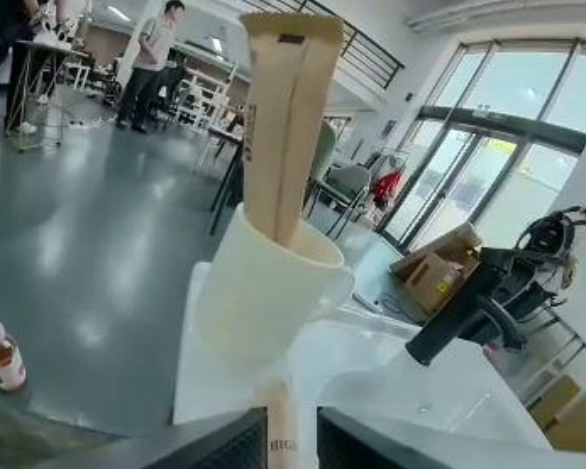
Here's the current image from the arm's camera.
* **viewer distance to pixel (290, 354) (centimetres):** 20.1
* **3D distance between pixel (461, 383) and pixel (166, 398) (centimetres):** 67.6
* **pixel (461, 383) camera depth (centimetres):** 31.5
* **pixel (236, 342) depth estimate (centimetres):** 16.6
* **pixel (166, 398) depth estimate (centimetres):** 53.9
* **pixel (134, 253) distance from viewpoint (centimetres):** 98.8
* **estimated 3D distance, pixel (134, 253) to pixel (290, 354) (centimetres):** 103.4
